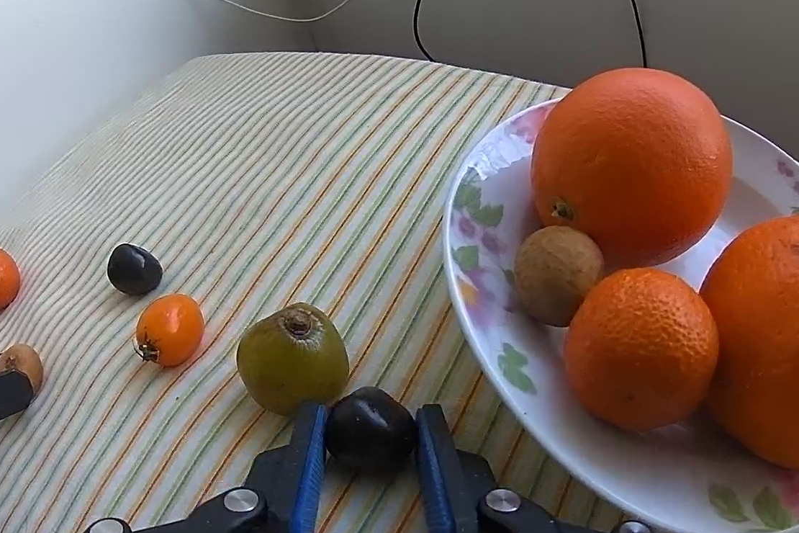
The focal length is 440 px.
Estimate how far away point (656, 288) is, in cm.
8.0
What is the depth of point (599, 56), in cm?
35.3
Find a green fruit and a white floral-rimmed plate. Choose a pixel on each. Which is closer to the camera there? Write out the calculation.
Green fruit: pixel (291, 358), depth: about 12.1 cm
White floral-rimmed plate: pixel (687, 478), depth: about 7.9 cm
Depths: 7.9 < 12.1
Closer: white floral-rimmed plate
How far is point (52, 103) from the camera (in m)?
0.298
